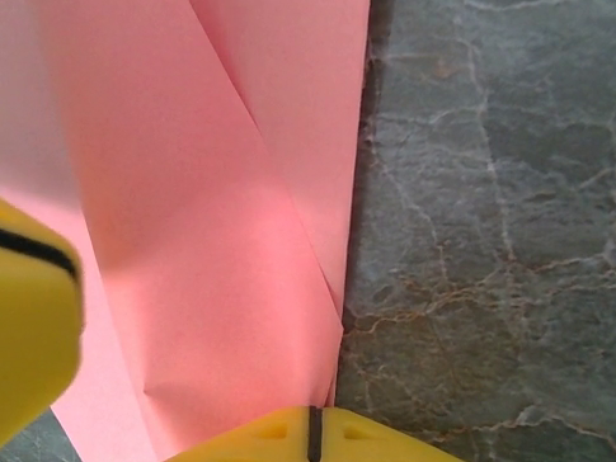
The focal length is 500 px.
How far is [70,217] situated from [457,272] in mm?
85

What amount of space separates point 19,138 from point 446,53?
0.097 m

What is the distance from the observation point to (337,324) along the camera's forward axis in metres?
0.086

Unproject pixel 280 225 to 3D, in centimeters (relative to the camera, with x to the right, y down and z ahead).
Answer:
(-0.5, -0.1, 8.6)

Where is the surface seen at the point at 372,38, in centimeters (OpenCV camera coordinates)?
(1.0, -2.9, 7.4)

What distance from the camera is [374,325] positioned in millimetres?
84

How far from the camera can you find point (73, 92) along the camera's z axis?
10.3 cm

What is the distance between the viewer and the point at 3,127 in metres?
0.117

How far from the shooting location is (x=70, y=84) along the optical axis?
103 mm

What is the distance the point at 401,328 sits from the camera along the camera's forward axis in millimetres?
81

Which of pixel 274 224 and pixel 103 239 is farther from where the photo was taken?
pixel 103 239

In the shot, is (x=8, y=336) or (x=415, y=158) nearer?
(x=8, y=336)

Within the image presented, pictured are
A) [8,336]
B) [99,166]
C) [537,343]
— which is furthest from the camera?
[99,166]

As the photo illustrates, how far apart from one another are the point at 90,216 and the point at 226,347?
4.2 cm

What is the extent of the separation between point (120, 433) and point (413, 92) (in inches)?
4.14

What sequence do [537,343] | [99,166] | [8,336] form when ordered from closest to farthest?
1. [8,336]
2. [537,343]
3. [99,166]

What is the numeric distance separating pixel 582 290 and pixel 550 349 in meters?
0.010

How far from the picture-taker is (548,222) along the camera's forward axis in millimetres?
68

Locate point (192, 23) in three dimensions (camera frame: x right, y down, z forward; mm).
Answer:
(-19, -35, 85)

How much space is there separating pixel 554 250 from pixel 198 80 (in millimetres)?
63

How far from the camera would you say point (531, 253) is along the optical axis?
0.070 meters

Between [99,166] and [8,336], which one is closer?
[8,336]

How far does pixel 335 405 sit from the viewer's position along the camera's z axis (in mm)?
91
